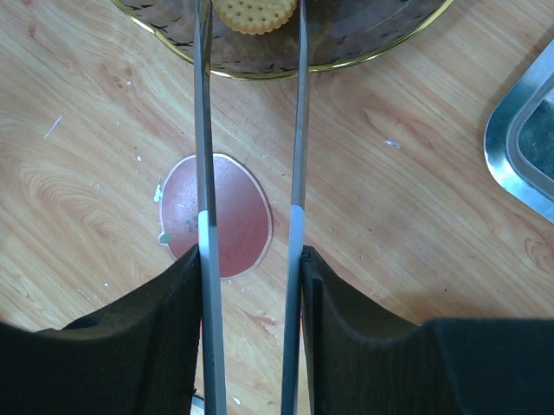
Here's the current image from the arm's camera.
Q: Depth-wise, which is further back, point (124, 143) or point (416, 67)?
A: point (124, 143)
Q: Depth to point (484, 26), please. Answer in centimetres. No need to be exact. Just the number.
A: 21
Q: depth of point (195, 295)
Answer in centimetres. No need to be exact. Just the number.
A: 11
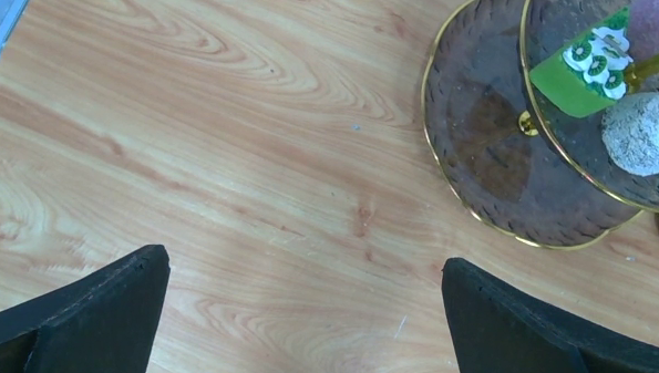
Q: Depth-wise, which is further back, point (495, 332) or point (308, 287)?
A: point (308, 287)
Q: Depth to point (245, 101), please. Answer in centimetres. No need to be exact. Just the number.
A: 40
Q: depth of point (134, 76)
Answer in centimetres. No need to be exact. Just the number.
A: 39
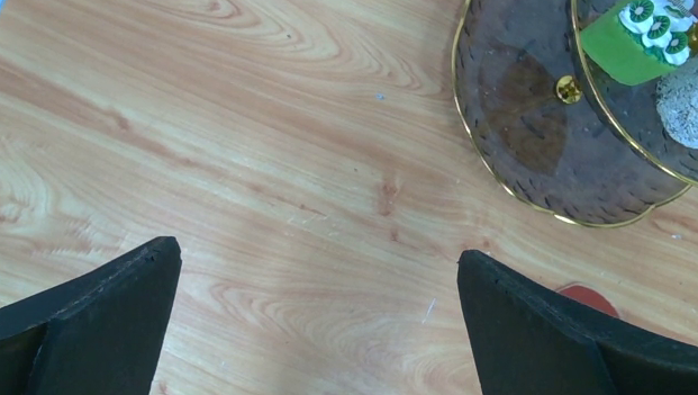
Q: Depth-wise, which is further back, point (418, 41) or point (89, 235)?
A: point (418, 41)
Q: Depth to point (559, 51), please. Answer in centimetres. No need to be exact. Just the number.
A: 42
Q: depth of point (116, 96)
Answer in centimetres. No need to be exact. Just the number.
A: 35
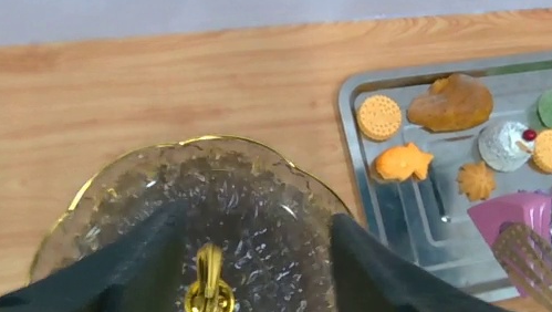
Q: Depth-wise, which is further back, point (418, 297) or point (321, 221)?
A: point (321, 221)
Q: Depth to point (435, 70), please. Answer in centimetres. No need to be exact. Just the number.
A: 54
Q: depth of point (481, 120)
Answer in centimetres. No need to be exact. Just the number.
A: 53
